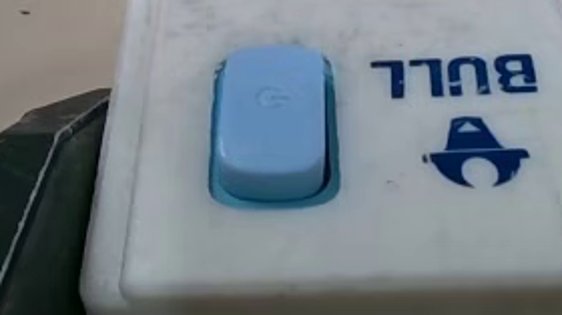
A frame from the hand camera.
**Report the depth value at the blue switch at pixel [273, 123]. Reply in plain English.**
7.2 centimeters from the camera.

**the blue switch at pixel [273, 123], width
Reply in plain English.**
Around 1.1 centimeters, I'd say.

